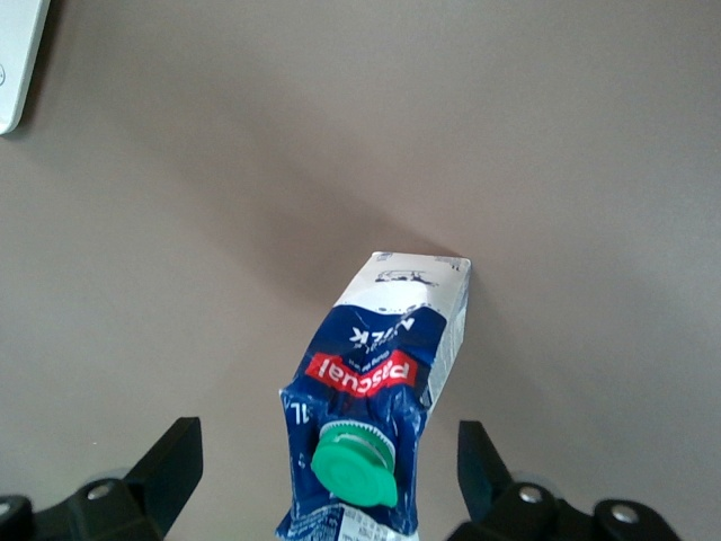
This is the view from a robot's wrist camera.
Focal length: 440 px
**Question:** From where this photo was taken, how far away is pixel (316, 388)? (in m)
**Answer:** about 0.174 m

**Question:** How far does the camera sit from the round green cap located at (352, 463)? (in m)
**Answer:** about 0.156 m

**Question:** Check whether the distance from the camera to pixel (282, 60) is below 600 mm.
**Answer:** yep

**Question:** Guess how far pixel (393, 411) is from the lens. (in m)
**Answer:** about 0.163 m

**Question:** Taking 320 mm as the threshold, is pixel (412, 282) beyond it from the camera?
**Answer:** nope

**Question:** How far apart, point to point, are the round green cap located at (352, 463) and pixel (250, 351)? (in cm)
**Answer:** about 26.9 cm

